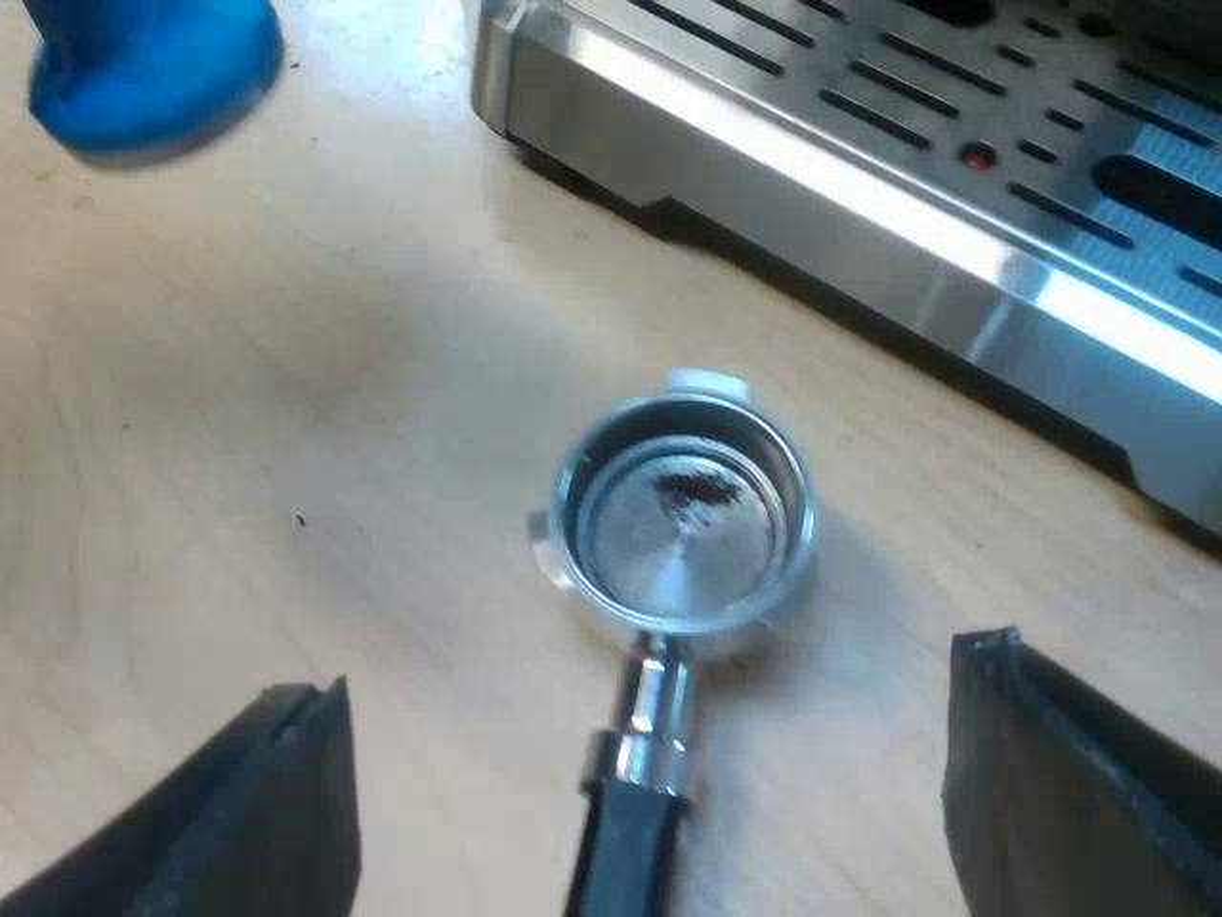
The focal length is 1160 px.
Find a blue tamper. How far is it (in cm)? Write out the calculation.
Pixel: (144, 67)
Opposite edges: (29, 83), (275, 83)
Apparent size = 275 - 29 = 246 px
Physical size ≈ 4.8 cm
Distance = focal length * physical size / apparent size = 1160 * 4.8 / 246 = 22.6 cm
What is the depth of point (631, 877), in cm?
24.8
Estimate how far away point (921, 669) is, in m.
0.31
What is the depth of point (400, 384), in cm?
35.7
